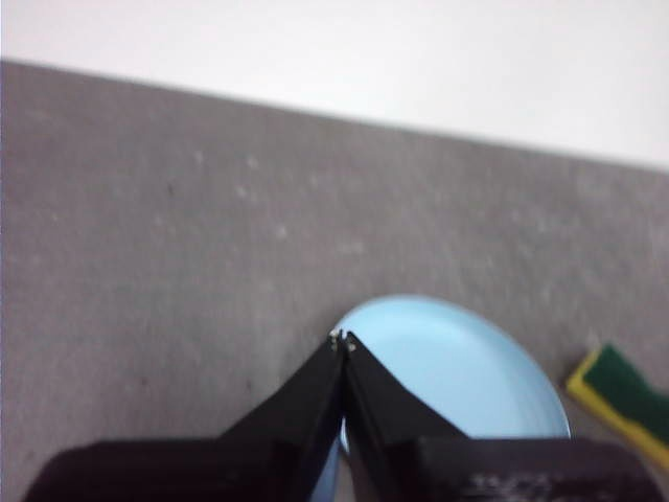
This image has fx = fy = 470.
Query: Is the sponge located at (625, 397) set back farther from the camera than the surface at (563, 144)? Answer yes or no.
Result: no
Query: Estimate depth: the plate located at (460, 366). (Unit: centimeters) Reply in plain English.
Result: The camera is separated from the plate located at (460, 366) by 42.0cm.
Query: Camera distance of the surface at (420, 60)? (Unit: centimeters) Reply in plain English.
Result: Measured from the camera, the surface at (420, 60) is 76.5cm away.
